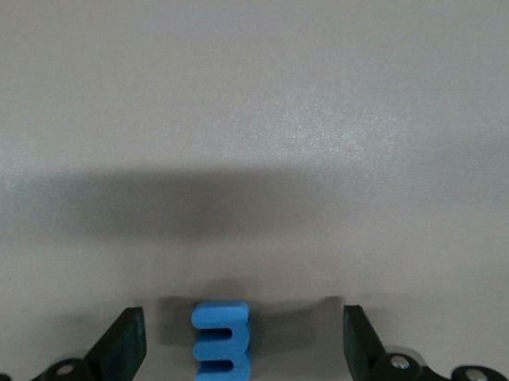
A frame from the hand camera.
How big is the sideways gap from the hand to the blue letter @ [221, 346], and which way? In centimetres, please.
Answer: 0.9 cm to the left
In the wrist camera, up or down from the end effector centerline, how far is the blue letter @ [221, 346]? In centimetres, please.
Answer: 0.7 cm down
